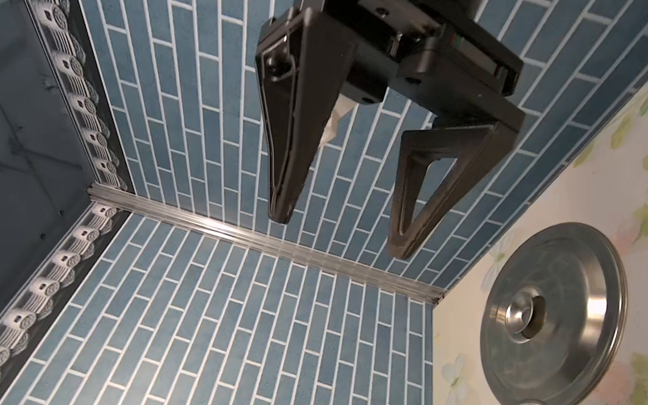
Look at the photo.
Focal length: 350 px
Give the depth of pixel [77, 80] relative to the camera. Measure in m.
About 0.691 m
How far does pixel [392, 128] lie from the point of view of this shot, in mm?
About 652 mm
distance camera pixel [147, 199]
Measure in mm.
About 862 mm
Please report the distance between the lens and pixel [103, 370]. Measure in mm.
About 610 mm
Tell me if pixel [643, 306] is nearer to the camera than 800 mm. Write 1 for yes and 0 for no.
1
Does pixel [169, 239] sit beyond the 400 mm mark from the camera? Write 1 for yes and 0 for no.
1
